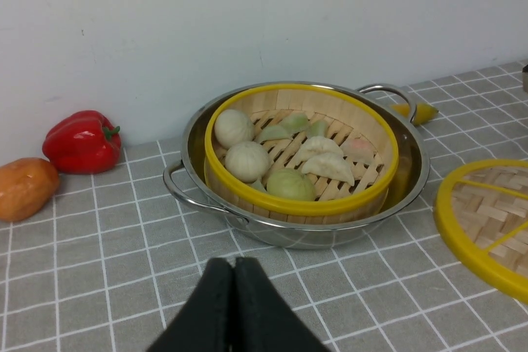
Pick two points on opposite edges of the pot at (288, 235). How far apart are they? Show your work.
True size: about 26.1 cm
Edge pixels: (178, 161), (429, 169)
Size in the image = sqrt((429 - 178)^2 + (169 - 161)^2) = 251 px
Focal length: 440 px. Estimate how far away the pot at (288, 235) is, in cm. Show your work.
Distance from the camera = focal length * true size / size in the image = 440 * 26.1 / 251 = 45.8 cm
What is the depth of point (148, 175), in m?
0.565
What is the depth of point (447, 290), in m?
0.432
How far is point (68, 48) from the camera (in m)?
0.508
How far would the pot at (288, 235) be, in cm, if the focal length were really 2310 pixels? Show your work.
Distance from the camera = focal length * true size / size in the image = 2310 * 26.1 / 251 = 240.2 cm
